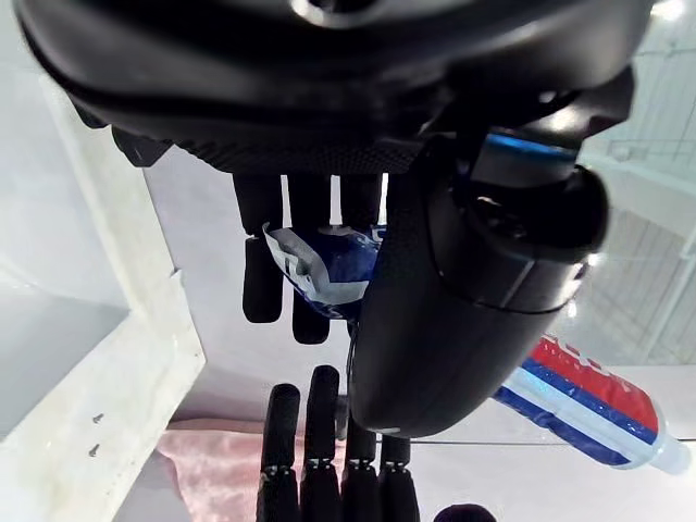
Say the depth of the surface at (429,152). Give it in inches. 2.2 inches
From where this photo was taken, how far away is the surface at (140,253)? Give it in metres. 0.423 metres
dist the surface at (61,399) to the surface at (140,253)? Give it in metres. 0.185 metres
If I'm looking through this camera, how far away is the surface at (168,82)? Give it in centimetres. 4.3 centimetres
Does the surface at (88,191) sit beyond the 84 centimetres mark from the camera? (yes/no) no
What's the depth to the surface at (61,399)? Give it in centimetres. 30.5 centimetres
